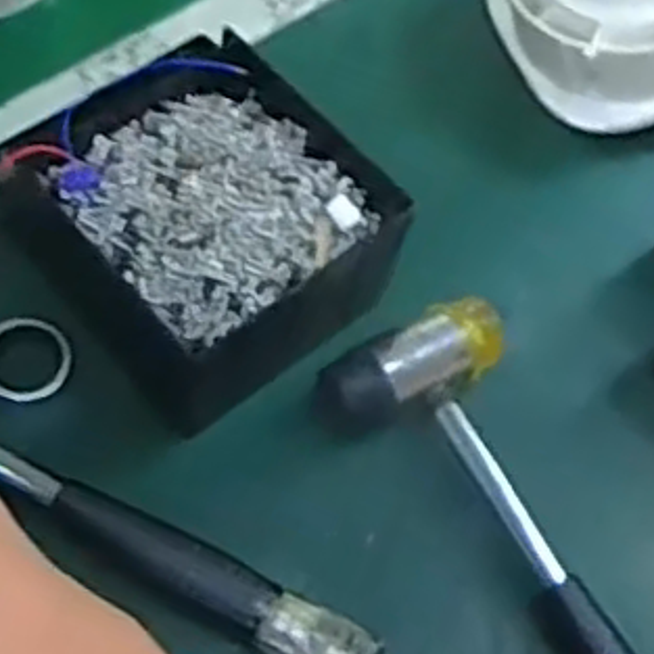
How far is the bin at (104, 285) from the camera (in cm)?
52.5
